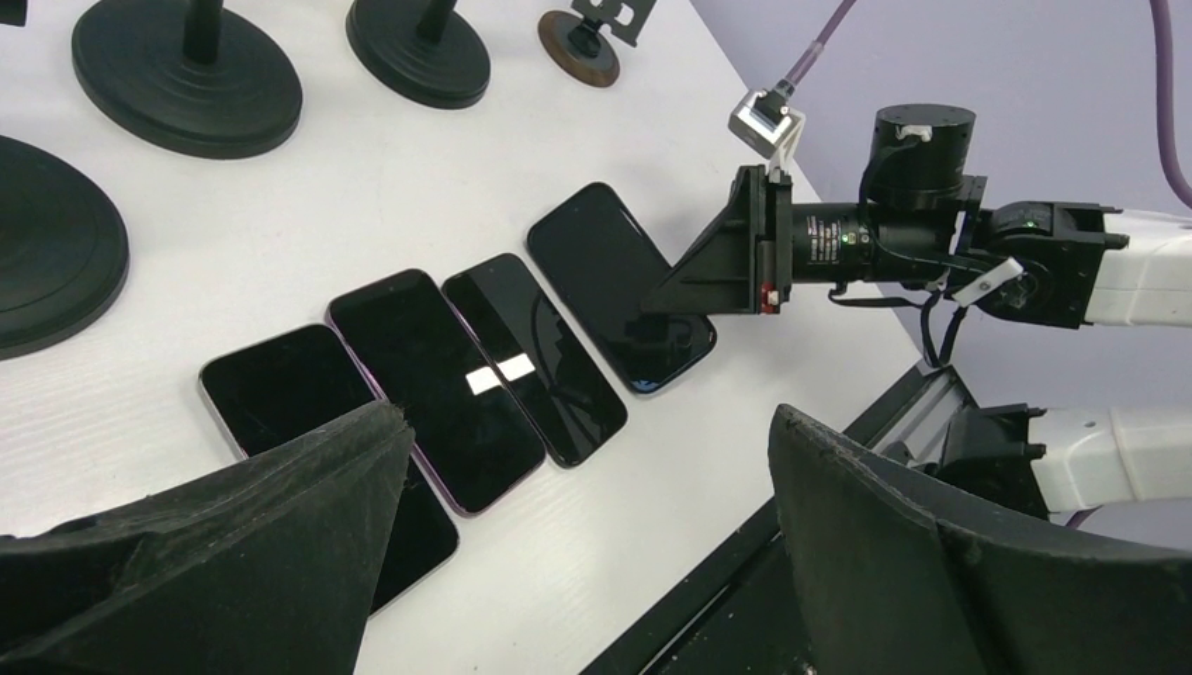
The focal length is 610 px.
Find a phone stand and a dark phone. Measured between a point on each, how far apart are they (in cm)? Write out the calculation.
Phone stand: at (187, 76), depth ≈ 34.2 cm
Dark phone: at (399, 326), depth ≈ 35.9 cm
Difference in the image plane ≈ 18.3 cm
Depth difference = 35.9 - 34.2 = 1.7 cm
Straight-line distance = √(difference in the image plane² + depth difference²) = √(18.3² + 1.7²) = 18.4 cm
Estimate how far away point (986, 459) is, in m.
0.435
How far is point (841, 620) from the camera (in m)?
0.100
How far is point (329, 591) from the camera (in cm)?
10.7
